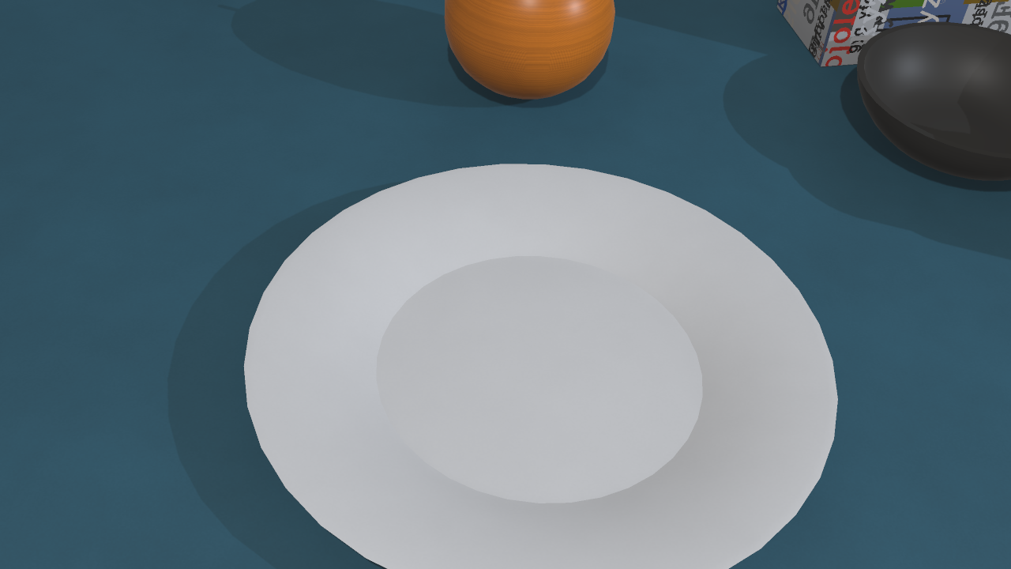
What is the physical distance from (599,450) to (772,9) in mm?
313

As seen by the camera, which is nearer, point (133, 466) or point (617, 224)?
point (133, 466)

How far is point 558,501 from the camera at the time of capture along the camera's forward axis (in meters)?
0.337

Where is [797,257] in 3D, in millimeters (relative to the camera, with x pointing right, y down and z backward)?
(116, -11, -431)

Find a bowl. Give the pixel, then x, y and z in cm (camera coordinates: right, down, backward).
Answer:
(942,96), at (20.5, -8.8, -51.0)

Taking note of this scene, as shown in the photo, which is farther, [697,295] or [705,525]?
[697,295]

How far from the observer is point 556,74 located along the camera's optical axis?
0.466 metres

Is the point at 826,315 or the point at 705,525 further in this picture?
the point at 826,315

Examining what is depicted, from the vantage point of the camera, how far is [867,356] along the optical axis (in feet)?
1.292

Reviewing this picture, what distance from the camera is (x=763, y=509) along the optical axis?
0.327 meters

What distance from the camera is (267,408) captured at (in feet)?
1.128

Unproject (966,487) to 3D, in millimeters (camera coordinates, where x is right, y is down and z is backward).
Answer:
(150, 66, -354)

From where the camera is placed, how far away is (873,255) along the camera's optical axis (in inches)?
17.08

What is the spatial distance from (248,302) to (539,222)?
0.114 m

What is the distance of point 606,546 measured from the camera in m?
0.318

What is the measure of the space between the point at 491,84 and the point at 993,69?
0.236 m

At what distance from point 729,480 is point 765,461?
0.014 metres

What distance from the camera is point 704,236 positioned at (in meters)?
0.416
